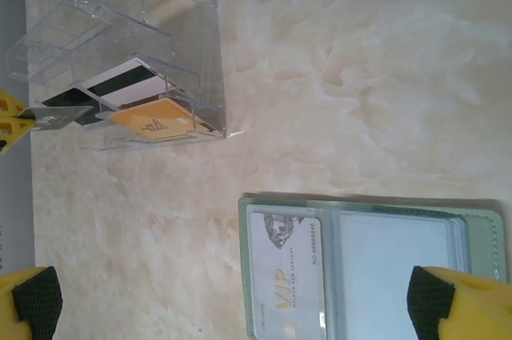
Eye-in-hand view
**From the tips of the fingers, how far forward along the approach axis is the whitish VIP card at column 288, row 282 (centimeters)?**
Projected onto the approach axis, the distance from the fingertips to the whitish VIP card at column 288, row 282 comes to 10.2cm.

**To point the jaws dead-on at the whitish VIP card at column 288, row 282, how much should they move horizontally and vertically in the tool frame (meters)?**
Aligning the claw with the whitish VIP card at column 288, row 282 in gripper coordinates takes 0.035m right and 0.106m down.

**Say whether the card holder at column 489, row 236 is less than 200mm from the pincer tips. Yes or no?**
Yes

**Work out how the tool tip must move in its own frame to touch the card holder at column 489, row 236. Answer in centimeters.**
The hand-frame displacement from the fingertips to the card holder at column 489, row 236 is 11.5cm right, 3.3cm down and 5.8cm forward.

